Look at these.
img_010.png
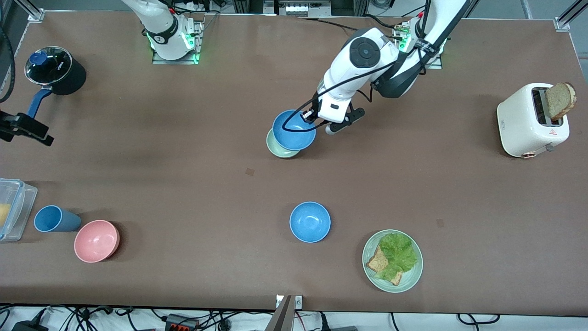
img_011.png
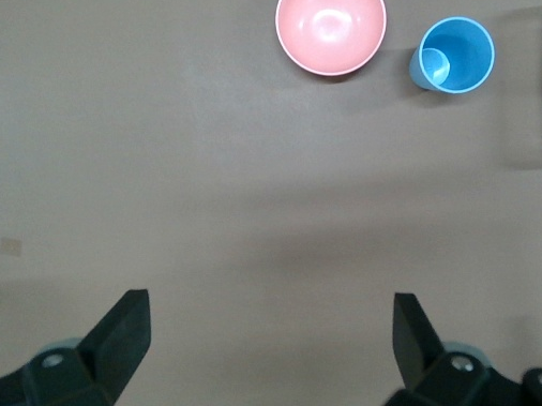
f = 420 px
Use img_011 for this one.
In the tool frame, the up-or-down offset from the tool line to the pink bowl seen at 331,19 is 18.6 cm up.
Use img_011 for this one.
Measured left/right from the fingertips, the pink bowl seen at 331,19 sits 5.3 cm to the right.
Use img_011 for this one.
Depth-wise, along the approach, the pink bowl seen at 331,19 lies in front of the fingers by 40.6 cm.
